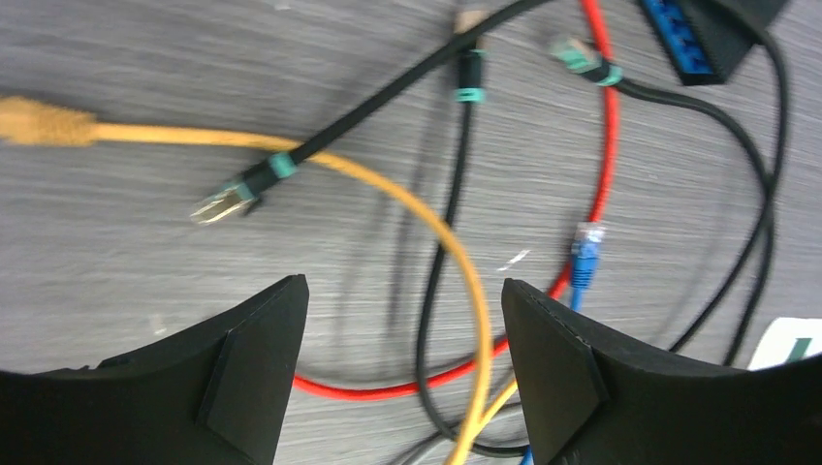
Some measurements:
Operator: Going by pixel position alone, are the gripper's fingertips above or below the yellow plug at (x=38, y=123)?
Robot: Below.
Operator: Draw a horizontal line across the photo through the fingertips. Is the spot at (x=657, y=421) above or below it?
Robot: Below.
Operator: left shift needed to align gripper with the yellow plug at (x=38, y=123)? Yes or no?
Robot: Yes.
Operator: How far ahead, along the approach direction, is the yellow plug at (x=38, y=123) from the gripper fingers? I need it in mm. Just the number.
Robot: 34
